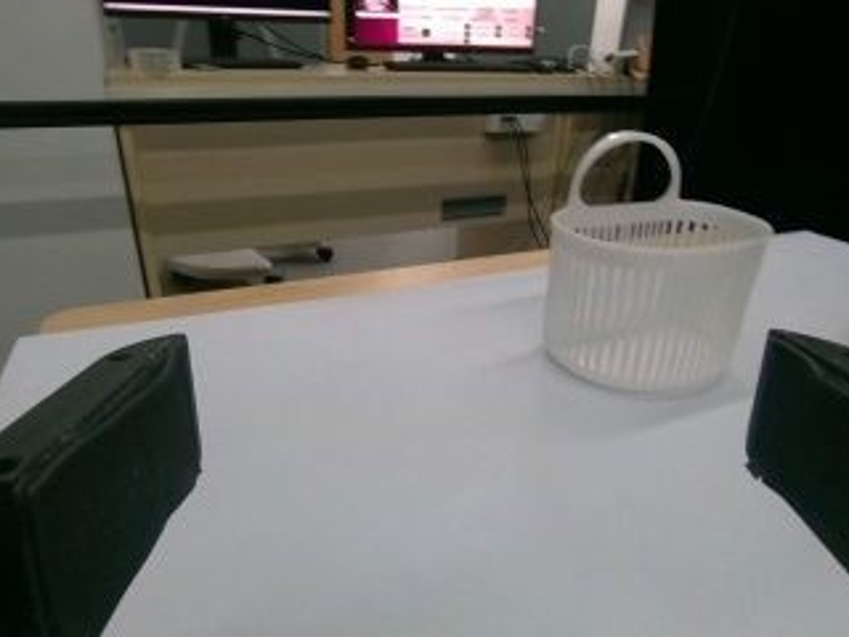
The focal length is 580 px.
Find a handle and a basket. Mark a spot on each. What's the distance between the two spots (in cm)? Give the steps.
Handle: pixel (619, 139), depth ≈ 36.6 cm
Basket: pixel (656, 266), depth ≈ 30.9 cm
Difference in the image plane ≈ 8.6 cm
Depth difference = 36.6 − 30.9 = 5.7 cm
Distance = √(difference in the image plane² + depth difference²) = √(8.6² + 5.7²) = 10.3 cm
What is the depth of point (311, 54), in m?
1.854
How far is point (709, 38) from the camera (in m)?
1.308
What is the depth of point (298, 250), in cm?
225.7
